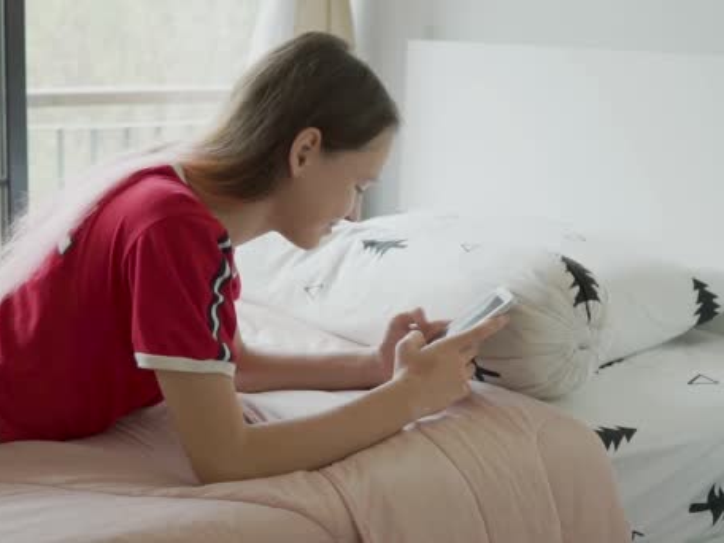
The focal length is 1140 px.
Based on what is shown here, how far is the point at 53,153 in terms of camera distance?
139 inches

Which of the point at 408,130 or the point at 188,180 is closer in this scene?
the point at 188,180

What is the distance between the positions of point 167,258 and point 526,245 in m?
0.69

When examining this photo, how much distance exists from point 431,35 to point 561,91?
0.54 m

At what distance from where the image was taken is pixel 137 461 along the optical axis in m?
1.38

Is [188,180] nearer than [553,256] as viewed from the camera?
Yes

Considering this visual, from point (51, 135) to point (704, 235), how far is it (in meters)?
2.16

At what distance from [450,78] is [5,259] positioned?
4.42 feet

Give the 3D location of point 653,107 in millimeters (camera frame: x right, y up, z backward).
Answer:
(537, 303, -2125)

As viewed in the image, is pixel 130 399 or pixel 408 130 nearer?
pixel 130 399

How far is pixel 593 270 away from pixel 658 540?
46 centimetres

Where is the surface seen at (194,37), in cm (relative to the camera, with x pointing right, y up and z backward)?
(-50, 70, -337)

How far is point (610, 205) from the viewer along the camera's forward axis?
7.30 feet

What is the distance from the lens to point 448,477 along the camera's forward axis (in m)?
1.36

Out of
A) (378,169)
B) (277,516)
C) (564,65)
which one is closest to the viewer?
(277,516)

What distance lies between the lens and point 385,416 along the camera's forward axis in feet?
4.55

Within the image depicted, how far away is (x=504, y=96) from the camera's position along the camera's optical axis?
2449 mm

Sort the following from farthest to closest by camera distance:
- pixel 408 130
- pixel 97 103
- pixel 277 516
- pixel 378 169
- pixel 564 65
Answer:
pixel 97 103 → pixel 408 130 → pixel 564 65 → pixel 378 169 → pixel 277 516

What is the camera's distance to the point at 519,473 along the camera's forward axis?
1.40m

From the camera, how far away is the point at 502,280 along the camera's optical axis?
1.64 meters

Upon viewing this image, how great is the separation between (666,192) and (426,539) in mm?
1049

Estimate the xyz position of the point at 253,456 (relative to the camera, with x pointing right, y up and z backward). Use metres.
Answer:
(-0.12, -0.21, -1.30)

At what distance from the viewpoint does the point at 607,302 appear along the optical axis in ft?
5.48
